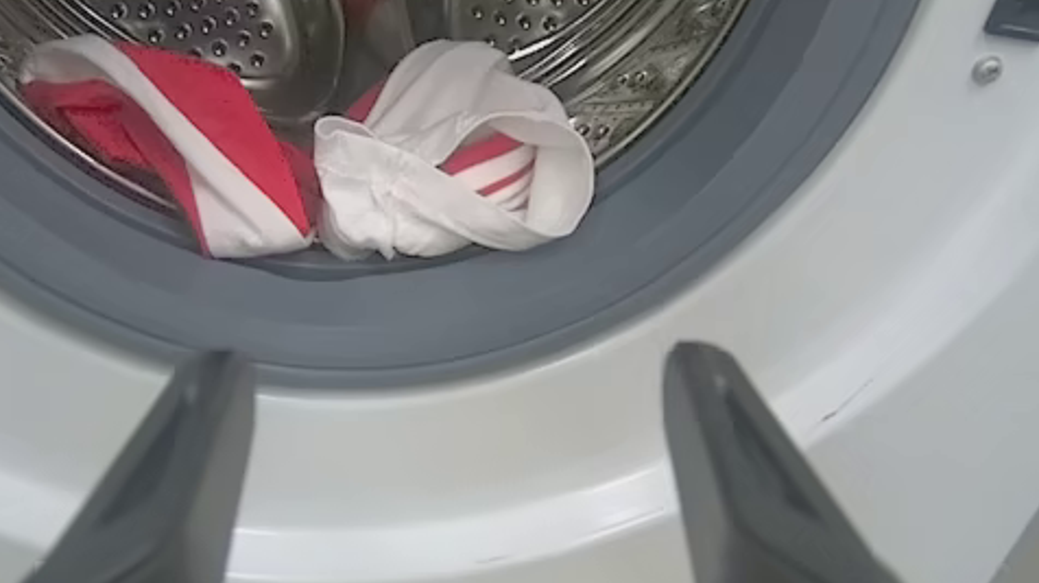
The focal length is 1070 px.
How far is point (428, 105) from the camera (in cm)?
42.2
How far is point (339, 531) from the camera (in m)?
0.409
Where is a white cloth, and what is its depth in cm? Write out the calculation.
Position in the image: (411, 210)
Opposite edges: (316, 154), (584, 141)
Size in pixels = sqrt((584 - 316)**2 + (154 - 141)**2) = 268 px
Real size ~ 10.0 cm
Depth = focal length * real size / size in pixels = 1070 * 10.0 / 268 = 39.9 cm
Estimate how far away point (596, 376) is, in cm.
38.5
